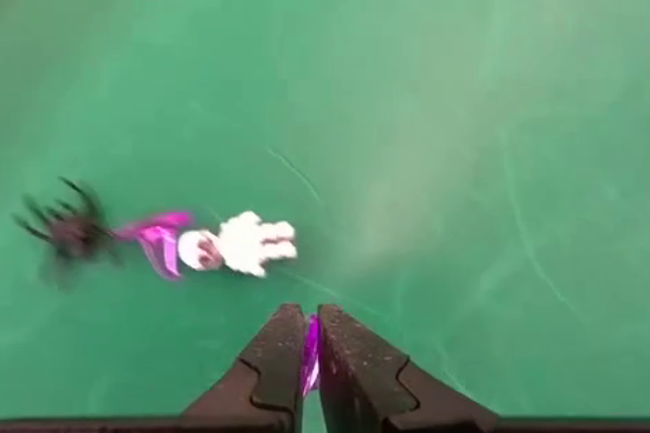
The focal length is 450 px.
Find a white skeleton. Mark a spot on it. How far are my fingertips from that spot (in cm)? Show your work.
Where the fingertips would meet: at (310, 323), depth ≈ 11.0 cm
White skeleton: at (254, 242), depth ≈ 14.8 cm
Forward = object depth - fingertip depth = 14.8 - 11.0 = 3.8 cm
Right of the fingertips ≈ -1.5 cm
Down from the fingertips ≈ -2.0 cm
Distance = sqrt(forward^2 + right^2 + down^2) = sqrt(3.8^2 + (-1.5)^2 + (-2.0)^2) = 4.5 cm
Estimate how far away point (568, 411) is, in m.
0.161
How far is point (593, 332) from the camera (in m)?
0.161
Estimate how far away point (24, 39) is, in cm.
15.1
